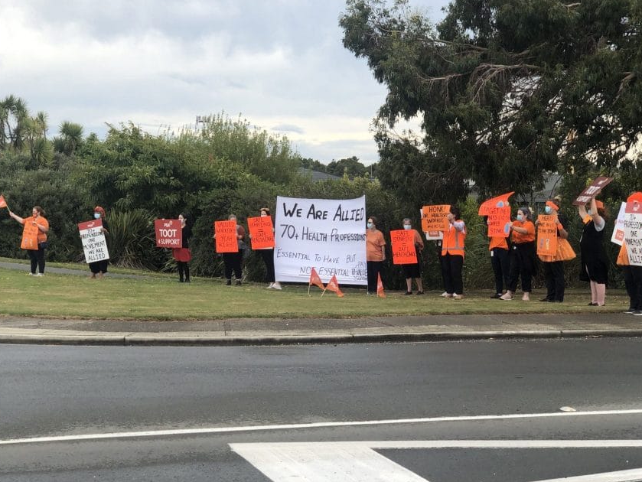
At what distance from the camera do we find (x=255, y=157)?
42.8 m

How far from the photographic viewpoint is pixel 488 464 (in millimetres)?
5284

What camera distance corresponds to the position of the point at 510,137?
17356mm

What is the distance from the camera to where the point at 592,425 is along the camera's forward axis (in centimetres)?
636

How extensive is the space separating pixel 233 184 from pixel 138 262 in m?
4.27

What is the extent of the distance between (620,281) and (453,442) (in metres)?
16.9

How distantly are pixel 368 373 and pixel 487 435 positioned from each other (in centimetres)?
259

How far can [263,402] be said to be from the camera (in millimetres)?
7099

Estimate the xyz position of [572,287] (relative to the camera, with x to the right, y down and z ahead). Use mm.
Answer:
(6703, 1231, 21116)

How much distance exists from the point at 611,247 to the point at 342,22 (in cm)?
921

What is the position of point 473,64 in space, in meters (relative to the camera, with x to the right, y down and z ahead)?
(3.47, -4.02, 17.92)

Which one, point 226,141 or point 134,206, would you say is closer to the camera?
point 134,206

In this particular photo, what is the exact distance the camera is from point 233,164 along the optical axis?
2955cm

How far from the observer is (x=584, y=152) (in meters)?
17.2

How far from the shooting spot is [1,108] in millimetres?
68676

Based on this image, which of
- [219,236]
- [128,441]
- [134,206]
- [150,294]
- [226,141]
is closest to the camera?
[128,441]

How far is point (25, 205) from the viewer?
3097cm

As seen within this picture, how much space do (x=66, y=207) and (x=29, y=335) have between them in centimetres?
2127

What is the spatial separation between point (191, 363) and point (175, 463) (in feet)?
12.7

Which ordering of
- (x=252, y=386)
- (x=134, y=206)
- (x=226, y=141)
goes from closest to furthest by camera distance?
(x=252, y=386) → (x=134, y=206) → (x=226, y=141)

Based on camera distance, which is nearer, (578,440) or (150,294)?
(578,440)

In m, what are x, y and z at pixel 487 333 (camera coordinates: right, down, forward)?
(2.37, 1.32, 11.31)

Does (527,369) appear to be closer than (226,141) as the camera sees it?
Yes
